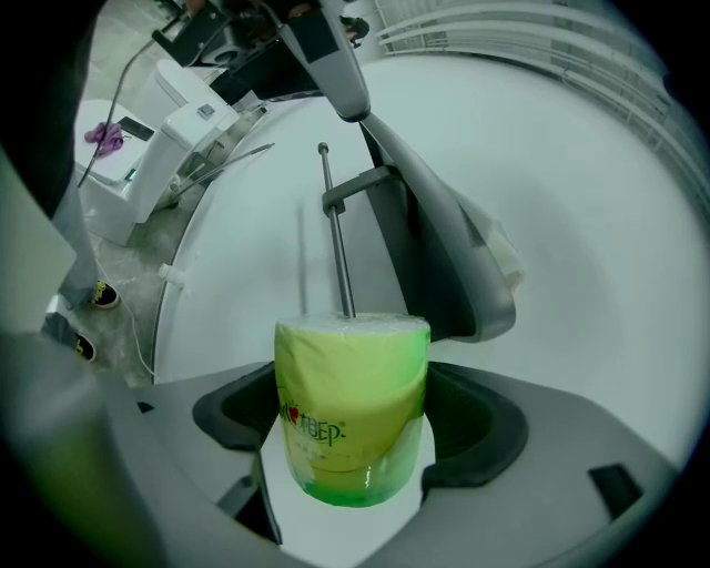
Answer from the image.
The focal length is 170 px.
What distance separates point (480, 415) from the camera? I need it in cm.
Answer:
3.5 centimeters
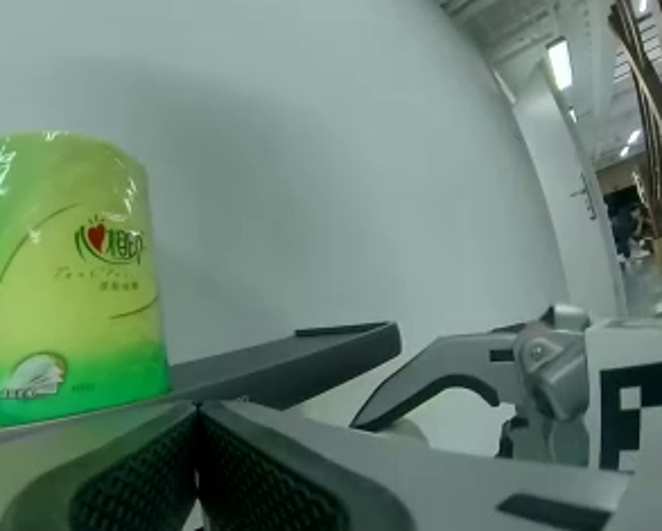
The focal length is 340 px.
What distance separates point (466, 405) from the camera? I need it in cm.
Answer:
56.4 centimeters
